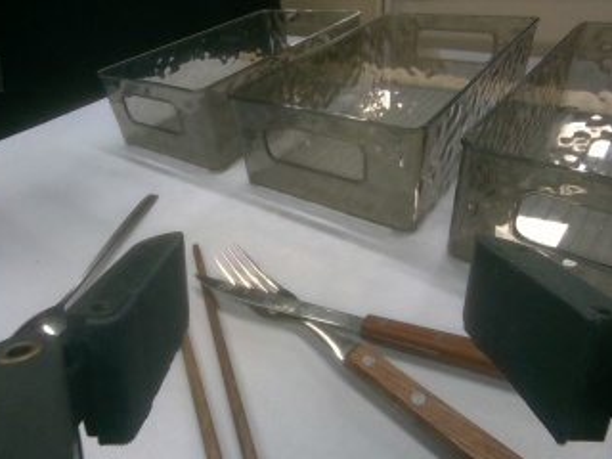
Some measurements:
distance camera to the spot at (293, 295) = 24.5 centimetres
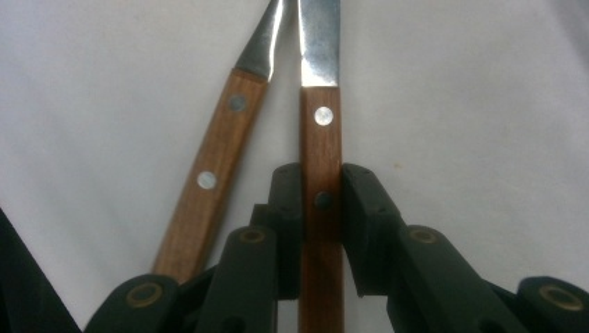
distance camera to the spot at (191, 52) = 10.9 centimetres
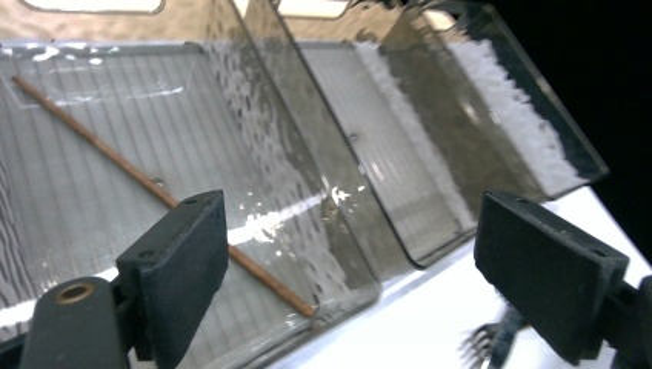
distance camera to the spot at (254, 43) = 22.7 centimetres
